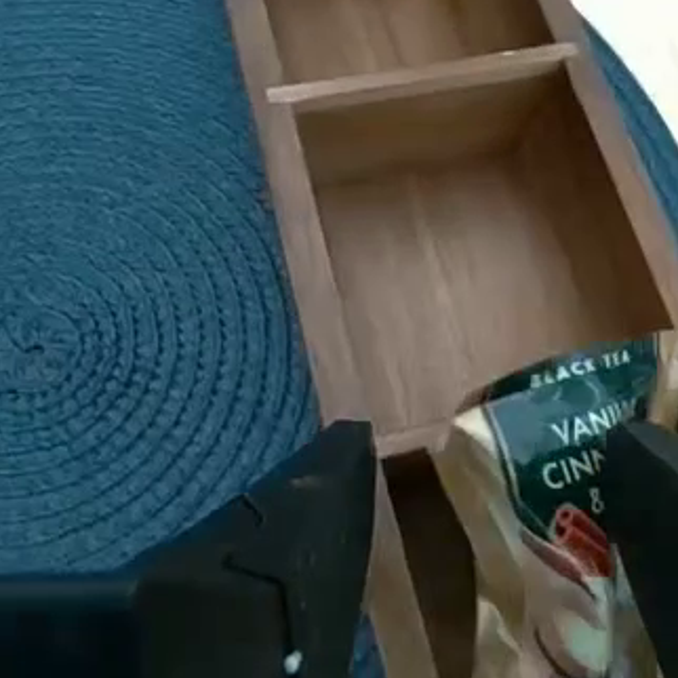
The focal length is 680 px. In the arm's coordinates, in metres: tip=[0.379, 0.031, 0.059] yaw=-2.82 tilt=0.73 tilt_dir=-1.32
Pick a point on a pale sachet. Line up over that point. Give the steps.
Pale sachet: at (575, 489)
Spot straight below the gripper: (492, 438)
Gap right in the picture ≈ 0.013 m
Gap up in the picture ≈ -0.009 m
Picture right, in the arm's axes = (cos(yaw), sin(yaw)) = (cos(-2.82), sin(-2.82)) = (-0.949, -0.316)
Picture up, in the arm's axes = (-sin(yaw), cos(yaw)) = (0.316, -0.949)
Move = gap right × picture right + gap up × picture up = 0.013 × (-0.949, -0.316) + (-0.009) × (0.316, -0.949) = (-0.015, 0.004) m
Goal = tip + move = (0.379, 0.031) + (-0.015, 0.004) = (0.364, 0.035) m
Length of the move = √((-0.015)² + 0.004²) = 0.016 m
Lined up to begin with (within 0.02 m)? 0.016 < 0.02, so yes
